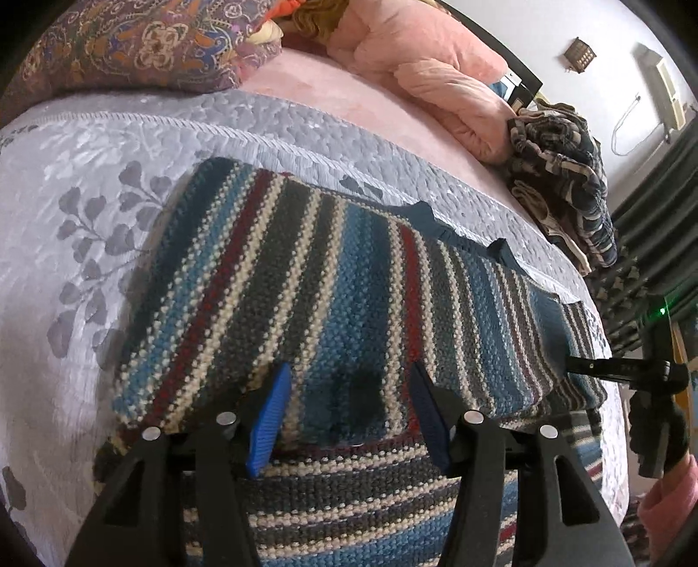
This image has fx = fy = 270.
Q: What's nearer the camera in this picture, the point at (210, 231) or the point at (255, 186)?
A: From the camera's viewpoint, the closer of the point at (210, 231) and the point at (255, 186) is the point at (210, 231).
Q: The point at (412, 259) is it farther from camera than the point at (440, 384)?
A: yes
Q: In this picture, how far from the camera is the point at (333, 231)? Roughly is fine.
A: The point at (333, 231) sits 161 mm from the camera.
